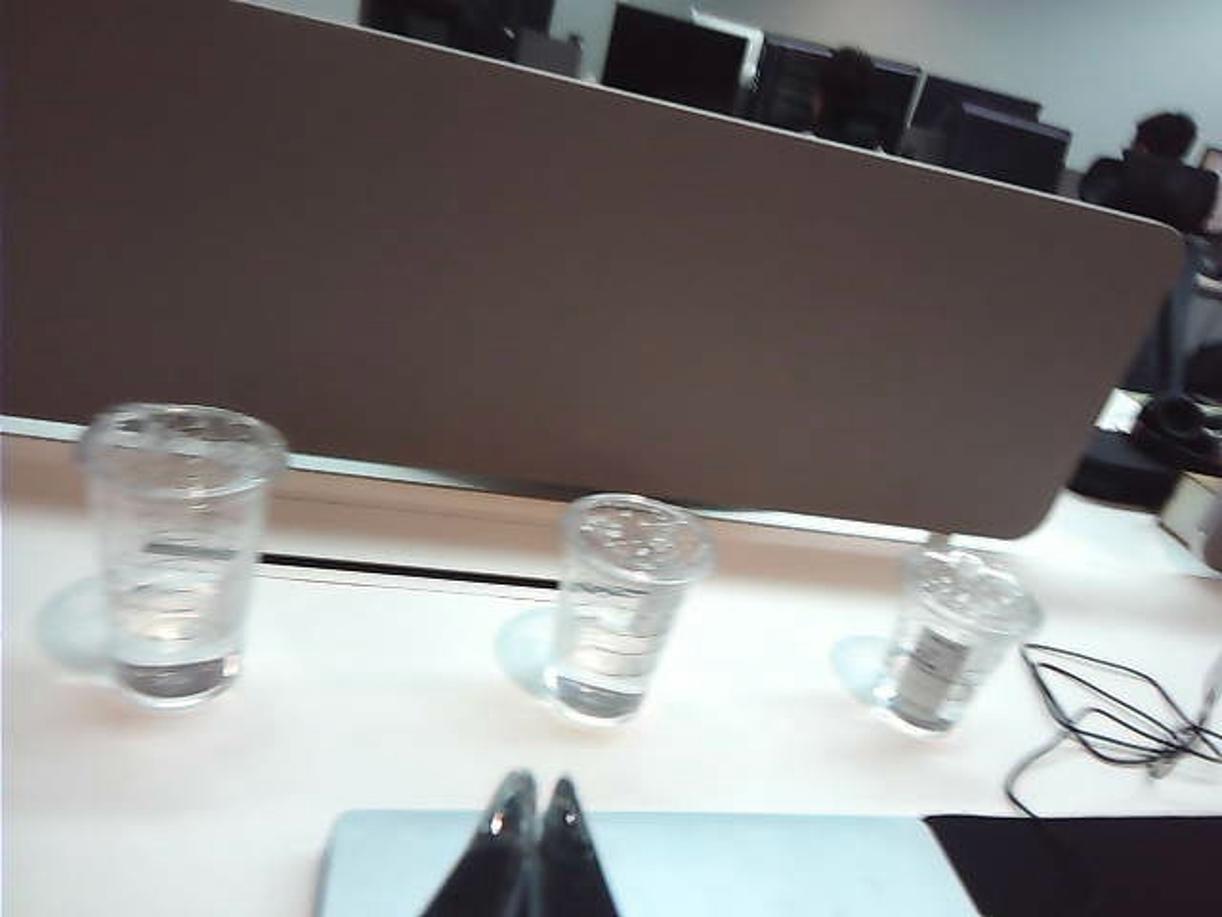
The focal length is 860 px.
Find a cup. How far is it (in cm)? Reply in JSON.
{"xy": [180, 476], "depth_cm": 41.5}
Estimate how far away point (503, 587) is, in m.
0.65
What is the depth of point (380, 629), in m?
0.57
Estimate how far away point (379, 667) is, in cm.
54.1
